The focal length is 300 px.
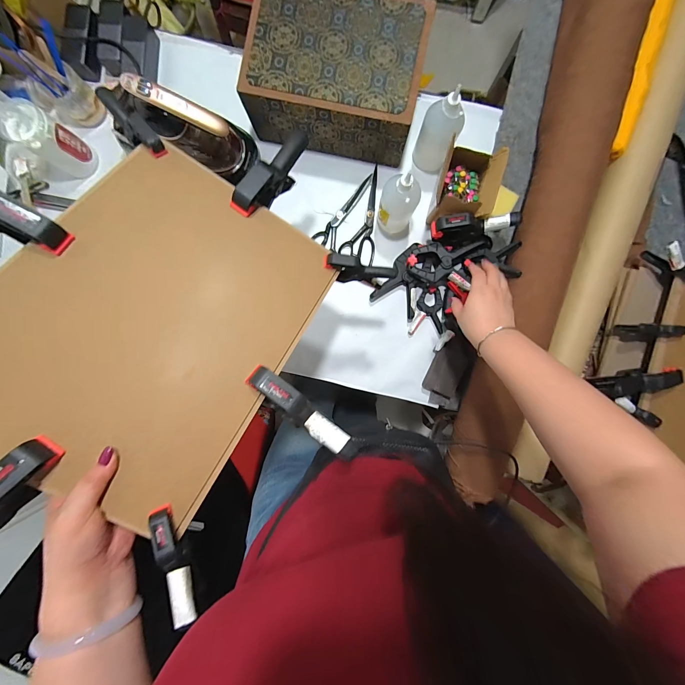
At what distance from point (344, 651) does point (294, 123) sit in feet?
2.522

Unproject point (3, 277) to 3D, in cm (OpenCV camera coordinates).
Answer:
(-34.6, -6.7, 31.0)

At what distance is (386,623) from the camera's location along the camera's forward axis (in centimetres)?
20.4

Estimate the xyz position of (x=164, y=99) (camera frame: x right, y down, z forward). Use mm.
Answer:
(-306, -419, 523)

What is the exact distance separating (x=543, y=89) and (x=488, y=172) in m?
0.279

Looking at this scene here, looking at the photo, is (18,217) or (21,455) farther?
(18,217)

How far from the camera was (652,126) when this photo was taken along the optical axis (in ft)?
2.002

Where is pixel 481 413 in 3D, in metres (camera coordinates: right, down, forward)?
(0.293, 0.149, 0.638)

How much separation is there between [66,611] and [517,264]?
2.676 feet

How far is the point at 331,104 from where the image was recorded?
0.559 metres

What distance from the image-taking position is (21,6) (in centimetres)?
58.4

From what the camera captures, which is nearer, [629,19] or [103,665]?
[103,665]

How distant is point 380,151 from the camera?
2.150 ft

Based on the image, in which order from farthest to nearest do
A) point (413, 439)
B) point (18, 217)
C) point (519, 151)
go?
point (519, 151)
point (413, 439)
point (18, 217)

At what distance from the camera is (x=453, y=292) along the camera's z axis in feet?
2.256

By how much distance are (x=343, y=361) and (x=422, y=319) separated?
0.686ft

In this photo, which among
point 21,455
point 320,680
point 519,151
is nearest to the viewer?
point 320,680

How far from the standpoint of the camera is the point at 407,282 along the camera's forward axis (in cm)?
68.9

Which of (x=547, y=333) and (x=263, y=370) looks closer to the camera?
(x=263, y=370)

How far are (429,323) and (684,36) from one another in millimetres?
737

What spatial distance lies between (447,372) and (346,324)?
0.256 meters

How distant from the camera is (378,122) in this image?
56.7 cm

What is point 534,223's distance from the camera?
0.626m
